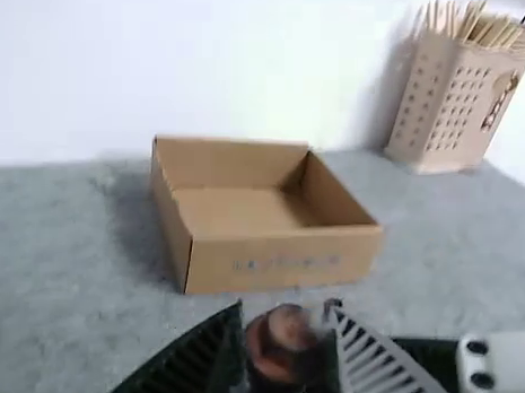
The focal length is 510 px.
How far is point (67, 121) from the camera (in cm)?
45.3
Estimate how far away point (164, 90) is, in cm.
48.5
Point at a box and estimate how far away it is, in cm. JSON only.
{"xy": [257, 216], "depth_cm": 46.1}
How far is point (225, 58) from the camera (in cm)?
50.0
